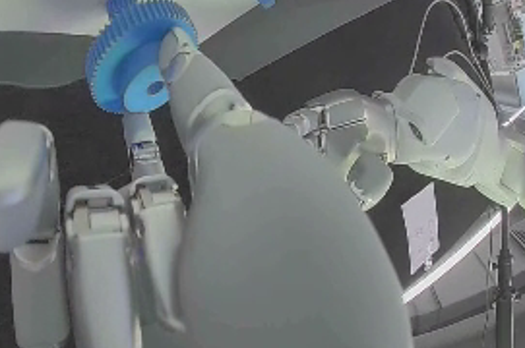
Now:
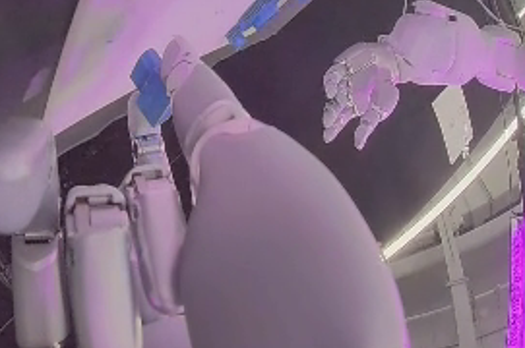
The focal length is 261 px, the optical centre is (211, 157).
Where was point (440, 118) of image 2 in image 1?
[408, 224]
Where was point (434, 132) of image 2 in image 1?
[400, 237]
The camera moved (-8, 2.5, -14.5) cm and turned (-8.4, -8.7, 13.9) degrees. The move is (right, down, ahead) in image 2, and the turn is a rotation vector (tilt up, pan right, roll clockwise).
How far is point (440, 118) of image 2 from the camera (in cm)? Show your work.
Match in image 1: (408, 224)
Lens distortion: too large to triangulate
Estimated depth ~ 93.7 cm
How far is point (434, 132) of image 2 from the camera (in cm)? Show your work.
Match in image 1: (400, 237)
Lens distortion: too large to triangulate
Estimated depth ~ 96.4 cm
